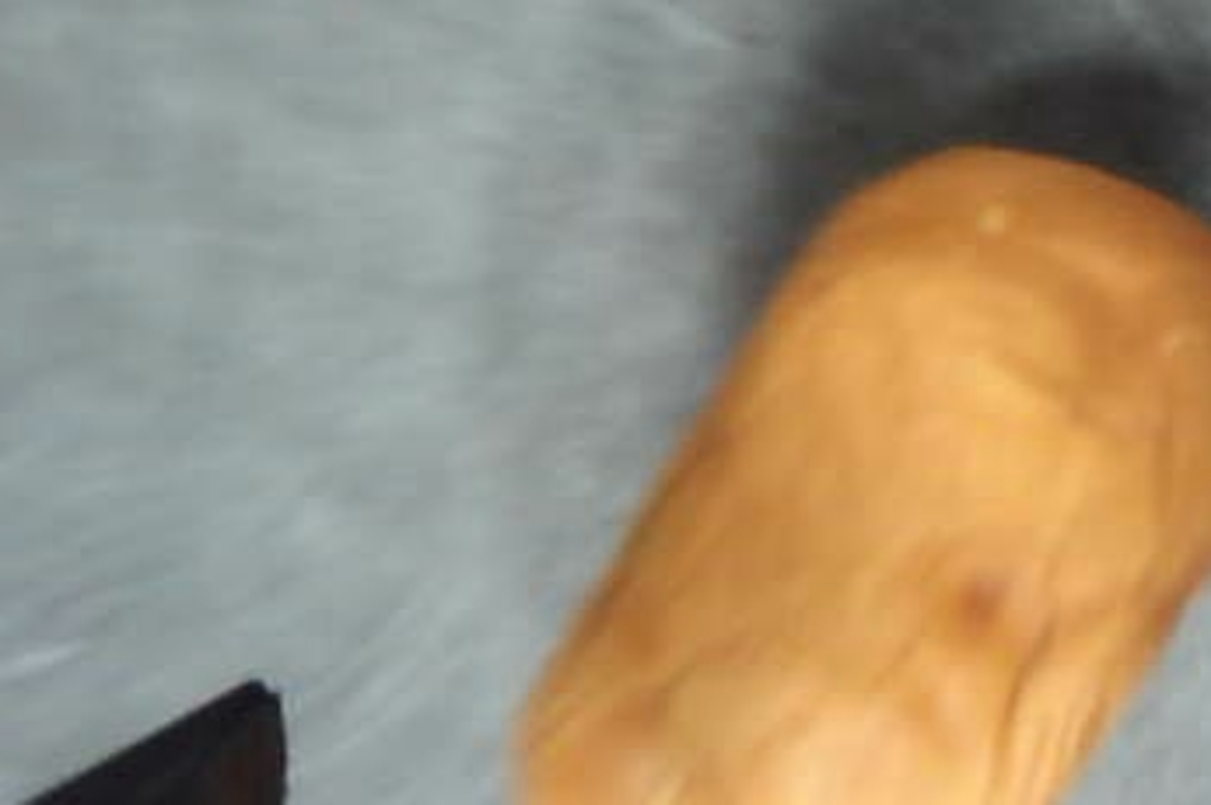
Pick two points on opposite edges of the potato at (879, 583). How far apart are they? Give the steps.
True size ~ 4.4 cm
Opposite edges: (683, 443), (1096, 738)
Size in the image = sqrt((1096 - 683)**2 + (738 - 443)**2) = 508 px
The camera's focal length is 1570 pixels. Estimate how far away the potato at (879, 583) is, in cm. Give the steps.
Distance = focal length * true size / size in the image = 1570 * 4.4 / 508 = 13.6 cm
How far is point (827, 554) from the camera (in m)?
0.127
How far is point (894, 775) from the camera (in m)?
0.124
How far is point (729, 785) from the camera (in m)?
0.125
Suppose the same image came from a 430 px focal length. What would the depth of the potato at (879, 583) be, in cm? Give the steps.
Distance = focal length * true size / size in the image = 430 * 4.4 / 508 = 3.7 cm
